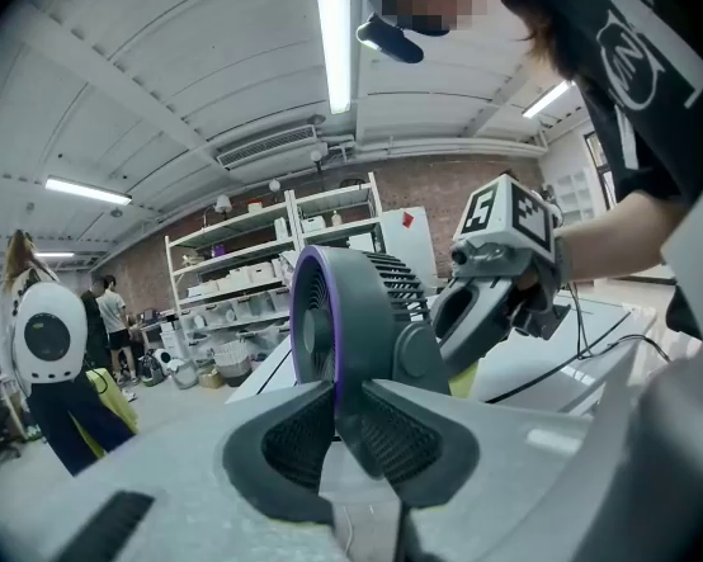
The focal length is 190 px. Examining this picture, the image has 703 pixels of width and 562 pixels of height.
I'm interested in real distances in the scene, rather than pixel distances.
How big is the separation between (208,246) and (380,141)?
329.1 cm

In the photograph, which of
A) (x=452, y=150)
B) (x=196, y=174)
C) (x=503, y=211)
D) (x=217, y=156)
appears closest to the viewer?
(x=503, y=211)

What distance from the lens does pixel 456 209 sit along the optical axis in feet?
9.398

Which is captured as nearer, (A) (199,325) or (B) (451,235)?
(A) (199,325)

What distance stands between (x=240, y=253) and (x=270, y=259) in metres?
0.556

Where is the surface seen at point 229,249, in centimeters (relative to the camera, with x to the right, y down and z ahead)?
(-194.4, -51.6, 273.0)

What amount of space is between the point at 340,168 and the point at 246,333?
2724 mm

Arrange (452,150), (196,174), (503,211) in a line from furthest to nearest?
1. (452,150)
2. (196,174)
3. (503,211)

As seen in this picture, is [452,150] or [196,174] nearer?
[196,174]

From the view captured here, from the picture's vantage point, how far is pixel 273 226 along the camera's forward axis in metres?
2.737

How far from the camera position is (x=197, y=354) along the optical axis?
2.141 metres

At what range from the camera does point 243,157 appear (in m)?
2.004

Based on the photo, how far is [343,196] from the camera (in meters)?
2.281

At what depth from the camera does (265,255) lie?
2.689 metres

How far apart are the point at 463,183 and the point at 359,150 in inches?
73.20

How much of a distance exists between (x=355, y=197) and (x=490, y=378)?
8.372ft

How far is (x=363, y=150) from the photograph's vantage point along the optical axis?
2358 mm

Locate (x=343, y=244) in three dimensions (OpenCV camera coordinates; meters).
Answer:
(-0.117, -0.527, 2.711)

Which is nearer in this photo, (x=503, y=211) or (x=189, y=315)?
(x=503, y=211)

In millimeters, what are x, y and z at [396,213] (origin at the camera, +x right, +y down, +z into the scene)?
(538, -805, 2205)

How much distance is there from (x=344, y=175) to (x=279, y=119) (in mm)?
1235

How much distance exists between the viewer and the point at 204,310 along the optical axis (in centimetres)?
208.6

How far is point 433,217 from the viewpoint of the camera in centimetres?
286.7
